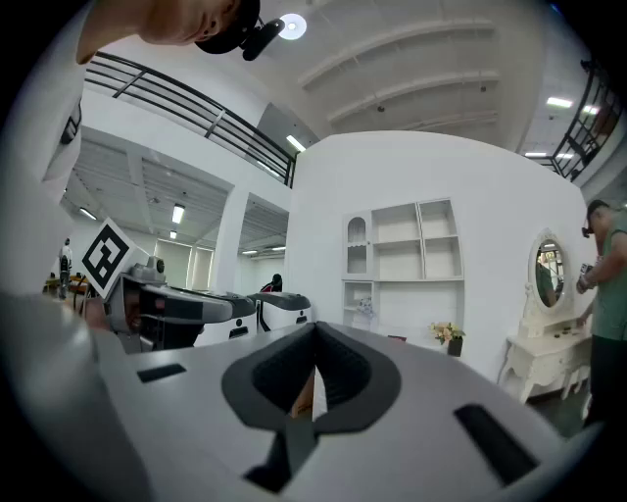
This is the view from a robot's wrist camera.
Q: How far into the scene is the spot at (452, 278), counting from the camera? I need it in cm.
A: 83.1 cm
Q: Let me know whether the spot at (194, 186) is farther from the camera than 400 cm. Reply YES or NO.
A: NO
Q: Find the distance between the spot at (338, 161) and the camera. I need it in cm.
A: 205.5 cm
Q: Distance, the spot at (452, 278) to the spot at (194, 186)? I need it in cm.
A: 351.8 cm
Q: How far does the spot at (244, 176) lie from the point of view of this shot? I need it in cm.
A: 187.1 cm
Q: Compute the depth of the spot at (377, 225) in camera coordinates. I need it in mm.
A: 1477 mm
